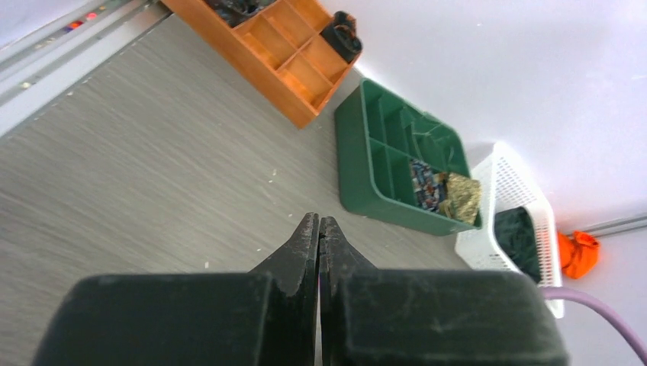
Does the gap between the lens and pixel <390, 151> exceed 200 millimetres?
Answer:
yes
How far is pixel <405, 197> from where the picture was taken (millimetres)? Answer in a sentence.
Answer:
Relative to the camera, pixel <405, 197> sits at a depth of 566 millimetres.
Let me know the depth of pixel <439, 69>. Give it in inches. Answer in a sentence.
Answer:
Pixel <439, 69> is at a depth of 27.7 inches.
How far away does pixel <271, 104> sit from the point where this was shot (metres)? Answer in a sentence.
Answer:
From the lens, pixel <271, 104> is about 0.526 metres away.
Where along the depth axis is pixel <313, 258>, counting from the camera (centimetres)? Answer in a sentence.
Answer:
The z-distance from the camera to pixel <313, 258> is 9.4 centimetres.
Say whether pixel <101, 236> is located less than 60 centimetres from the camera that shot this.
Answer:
yes
